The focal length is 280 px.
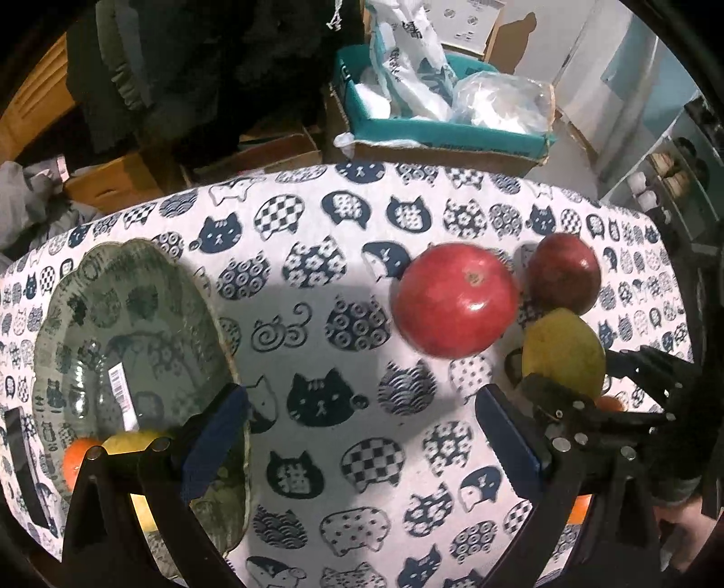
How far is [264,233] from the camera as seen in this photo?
0.19m

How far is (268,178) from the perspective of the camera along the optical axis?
20.1 centimetres

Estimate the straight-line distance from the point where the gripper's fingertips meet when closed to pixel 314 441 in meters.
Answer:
0.05

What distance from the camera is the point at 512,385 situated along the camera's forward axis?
188mm

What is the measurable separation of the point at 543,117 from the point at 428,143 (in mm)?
223

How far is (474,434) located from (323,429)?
10.6 centimetres

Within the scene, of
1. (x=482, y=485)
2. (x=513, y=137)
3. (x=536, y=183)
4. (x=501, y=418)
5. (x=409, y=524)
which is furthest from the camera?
(x=513, y=137)

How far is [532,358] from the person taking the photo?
0.498 ft

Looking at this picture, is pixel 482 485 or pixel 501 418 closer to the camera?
pixel 501 418

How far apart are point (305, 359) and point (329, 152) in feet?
1.43

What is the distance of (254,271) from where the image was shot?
0.18 meters

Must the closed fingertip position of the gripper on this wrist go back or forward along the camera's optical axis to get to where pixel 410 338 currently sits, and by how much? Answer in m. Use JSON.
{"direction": "forward", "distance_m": 0.031}

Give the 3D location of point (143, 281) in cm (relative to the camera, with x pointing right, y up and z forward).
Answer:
(-17.8, 2.0, 17.7)

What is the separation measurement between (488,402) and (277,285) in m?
0.14

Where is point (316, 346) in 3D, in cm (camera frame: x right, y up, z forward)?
(-2.6, -2.5, 16.4)

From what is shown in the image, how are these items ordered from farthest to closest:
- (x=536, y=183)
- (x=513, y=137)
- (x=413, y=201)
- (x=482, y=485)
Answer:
(x=513, y=137) > (x=536, y=183) > (x=413, y=201) > (x=482, y=485)

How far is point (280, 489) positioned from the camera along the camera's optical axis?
13.9 centimetres

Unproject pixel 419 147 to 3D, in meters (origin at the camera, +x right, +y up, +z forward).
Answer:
(0.080, 0.213, 0.325)

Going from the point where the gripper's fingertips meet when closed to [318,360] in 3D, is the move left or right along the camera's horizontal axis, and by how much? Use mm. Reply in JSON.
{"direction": "left", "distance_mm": 24}

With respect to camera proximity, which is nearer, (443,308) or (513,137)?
(443,308)

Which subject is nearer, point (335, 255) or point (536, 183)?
point (335, 255)

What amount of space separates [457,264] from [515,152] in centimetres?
36.8

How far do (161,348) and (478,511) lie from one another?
0.27 m

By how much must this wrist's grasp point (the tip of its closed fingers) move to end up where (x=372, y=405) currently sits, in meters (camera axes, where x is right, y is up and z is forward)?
(0.007, -0.025, 0.028)

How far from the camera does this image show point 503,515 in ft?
0.49

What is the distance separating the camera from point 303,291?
0.17 metres

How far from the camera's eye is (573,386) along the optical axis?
0.415 feet
